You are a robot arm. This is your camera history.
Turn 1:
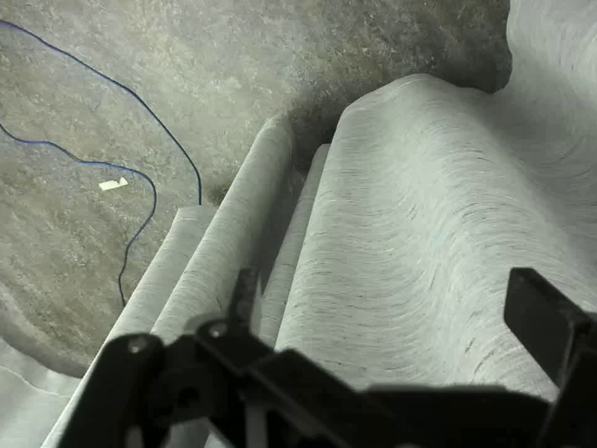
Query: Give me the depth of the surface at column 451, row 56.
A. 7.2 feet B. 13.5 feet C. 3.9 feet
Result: C. 3.9 feet
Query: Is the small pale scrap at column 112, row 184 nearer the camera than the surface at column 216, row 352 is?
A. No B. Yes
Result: A. No
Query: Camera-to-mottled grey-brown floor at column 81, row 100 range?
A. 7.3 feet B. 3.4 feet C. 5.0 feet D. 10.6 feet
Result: C. 5.0 feet
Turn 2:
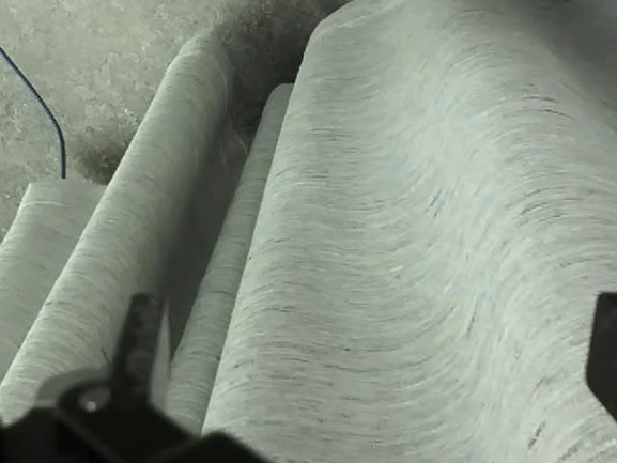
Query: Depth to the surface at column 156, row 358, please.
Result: 0.4 feet
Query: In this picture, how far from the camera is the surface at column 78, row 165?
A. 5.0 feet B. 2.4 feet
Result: A. 5.0 feet
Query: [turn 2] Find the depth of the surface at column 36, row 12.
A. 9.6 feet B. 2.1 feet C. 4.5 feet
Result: C. 4.5 feet
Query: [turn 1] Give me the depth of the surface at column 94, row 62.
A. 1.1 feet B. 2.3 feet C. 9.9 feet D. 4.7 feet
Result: D. 4.7 feet
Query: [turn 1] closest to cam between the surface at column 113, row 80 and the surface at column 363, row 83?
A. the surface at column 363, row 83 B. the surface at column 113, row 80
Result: A. the surface at column 363, row 83
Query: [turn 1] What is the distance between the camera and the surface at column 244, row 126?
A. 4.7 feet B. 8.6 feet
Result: A. 4.7 feet
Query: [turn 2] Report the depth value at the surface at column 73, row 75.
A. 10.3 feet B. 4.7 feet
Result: B. 4.7 feet
